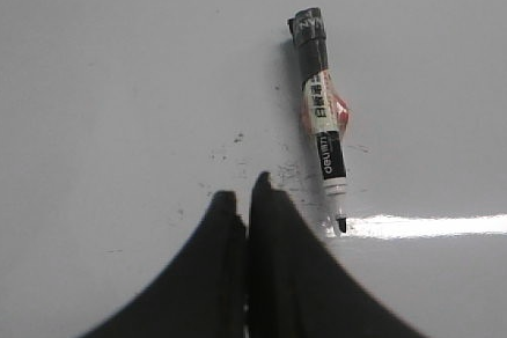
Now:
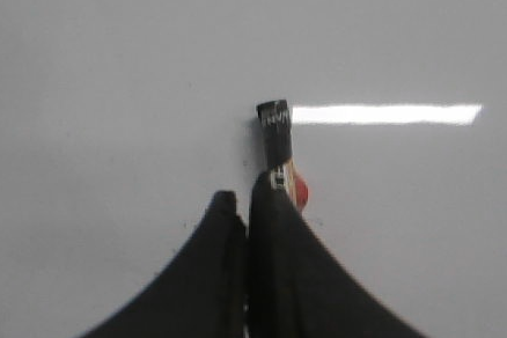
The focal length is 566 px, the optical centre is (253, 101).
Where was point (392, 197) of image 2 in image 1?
[444, 117]
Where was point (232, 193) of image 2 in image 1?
on the gripper
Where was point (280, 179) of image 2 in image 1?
[317, 88]
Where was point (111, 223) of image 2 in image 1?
[133, 154]
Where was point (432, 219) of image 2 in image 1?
[491, 140]
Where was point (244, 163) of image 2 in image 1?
[277, 88]
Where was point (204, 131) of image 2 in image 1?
[233, 56]
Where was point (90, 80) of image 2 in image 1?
[116, 10]
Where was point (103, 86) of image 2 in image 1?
[129, 15]
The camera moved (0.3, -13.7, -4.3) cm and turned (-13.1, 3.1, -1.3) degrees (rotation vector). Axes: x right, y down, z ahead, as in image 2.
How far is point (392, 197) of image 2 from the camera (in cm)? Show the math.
Match in image 1: (444, 117)
Lens distortion: small
With the camera's turn undone = (444, 117) rotated by (13.1, -3.1, 1.3) degrees = (415, -9)
Shift in y = -9 - 197 = -206 px
Pixels from centre = -9 - 101 = -110 px
Depth = (focal length × move down - pixels from centre × move ahead) / shift = (566 × (-13.7) - (-110) × (-4.3)) / (-206) = (-7754.2 - 473) / (-206) = -8227.2 / (-206) = 39.9 cm
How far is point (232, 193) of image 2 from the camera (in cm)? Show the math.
Match in image 1: it moves with the camera, so can't triangulate
Depth by eye ≈ 12.3 cm
